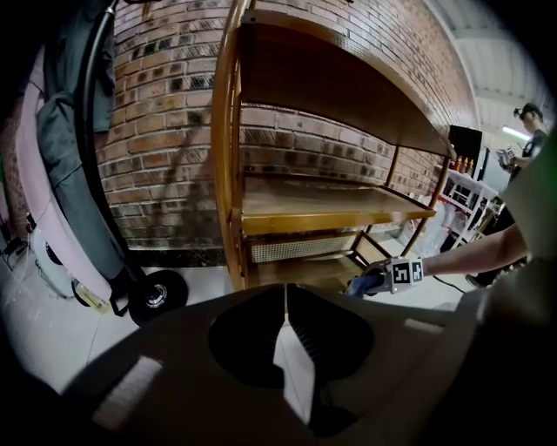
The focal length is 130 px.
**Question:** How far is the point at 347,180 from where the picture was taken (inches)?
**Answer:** Roughly 19.4 in

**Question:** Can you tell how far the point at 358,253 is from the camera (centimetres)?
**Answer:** Roughly 66.5 cm

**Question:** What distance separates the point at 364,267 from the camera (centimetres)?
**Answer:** Roughly 60.3 cm

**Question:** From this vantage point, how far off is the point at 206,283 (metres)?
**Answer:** Roughly 0.481 m

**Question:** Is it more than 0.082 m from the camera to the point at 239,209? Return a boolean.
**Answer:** True

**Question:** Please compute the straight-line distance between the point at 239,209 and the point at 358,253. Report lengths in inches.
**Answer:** Roughly 28.8 in

